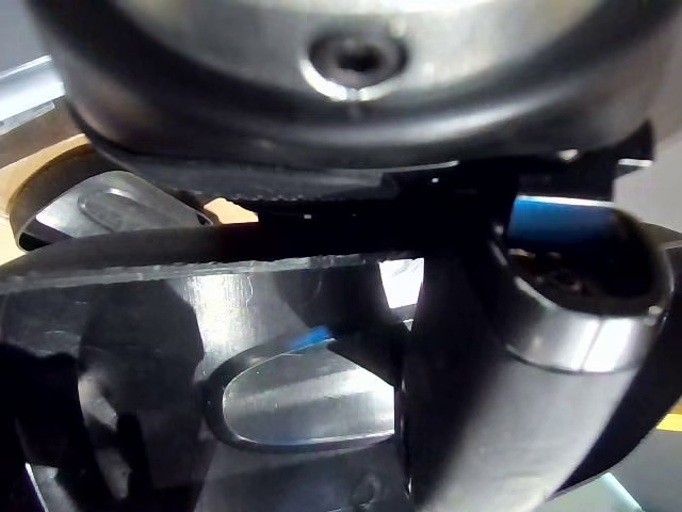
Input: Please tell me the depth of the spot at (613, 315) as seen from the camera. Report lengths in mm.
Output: 44 millimeters.
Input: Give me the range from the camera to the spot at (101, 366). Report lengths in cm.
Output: 12.9 centimeters.
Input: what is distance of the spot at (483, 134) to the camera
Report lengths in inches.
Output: 1.9 inches.
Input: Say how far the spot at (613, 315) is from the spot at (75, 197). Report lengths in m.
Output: 0.439 meters.
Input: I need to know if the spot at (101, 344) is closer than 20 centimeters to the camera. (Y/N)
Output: Y.
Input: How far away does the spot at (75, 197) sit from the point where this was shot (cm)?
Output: 32.9 centimeters.
